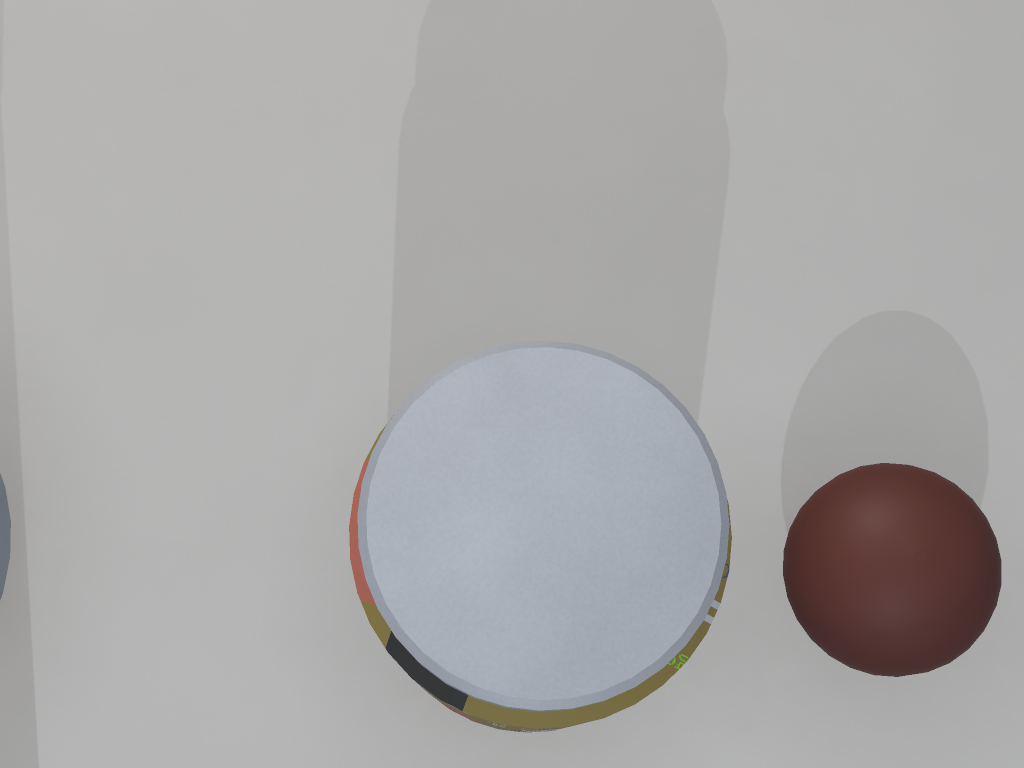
Q1. How far is the ball located at x=892, y=569 from where the picture was taken (millimetres)? Leave out the unit.
A1. 371

Q2. Distance of the jar located at x=540, y=536 from the lens (millimetres)? Leave out the unit.
A2. 308

Q3. Does pixel x=866, y=557 lie farther from the camera than pixel x=462, y=418? Write 1 for yes and 0 for no.
A3. 1

Q4. Estimate how far from the lens pixel x=573, y=332 is. Give it in millimetres. Leave out the unit.
A4. 443

Q5. How far back from the lens is pixel x=385, y=554 (millimetres)? Leave out the unit.
A5. 307

Q6. Tell me the distance from the viewpoint to pixel x=537, y=52. Give it in millimetres. Leave out the unit.
A6. 464

Q7. How far from the camera would you say pixel x=130, y=514 is (millimetres)? Leave out the unit.
A7. 428

Q8. From this vantage point, how far off is pixel x=406, y=632 (millimetres)? Leave out the unit.
A8. 303

